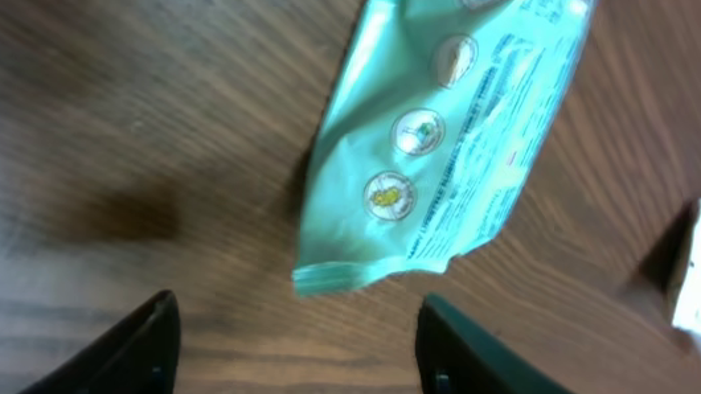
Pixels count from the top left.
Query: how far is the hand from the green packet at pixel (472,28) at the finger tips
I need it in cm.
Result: 7.7 cm
